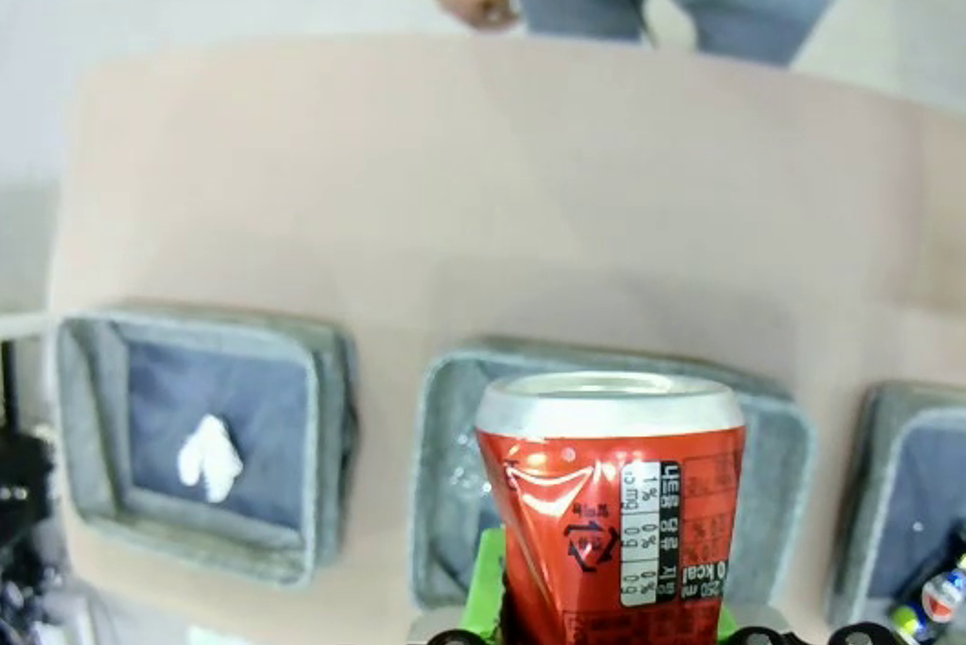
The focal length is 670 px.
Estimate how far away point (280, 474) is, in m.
0.59
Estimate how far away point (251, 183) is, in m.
0.55
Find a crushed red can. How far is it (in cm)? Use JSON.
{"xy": [610, 574], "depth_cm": 10.5}
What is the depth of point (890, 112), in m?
0.47
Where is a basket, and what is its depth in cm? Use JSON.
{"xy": [904, 422], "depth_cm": 42.6}
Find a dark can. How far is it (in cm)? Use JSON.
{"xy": [935, 591], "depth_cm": 48.3}
